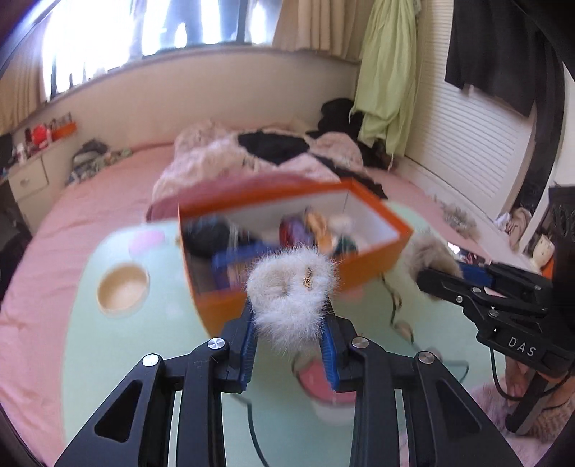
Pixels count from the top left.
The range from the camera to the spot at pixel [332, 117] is 1096 millimeters.
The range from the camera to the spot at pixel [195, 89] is 897 millimeters.
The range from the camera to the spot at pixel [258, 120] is 1131 millimeters.
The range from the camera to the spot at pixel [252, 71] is 911 millimeters.
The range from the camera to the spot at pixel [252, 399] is 146 millimeters.
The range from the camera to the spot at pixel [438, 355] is 177 millimeters.
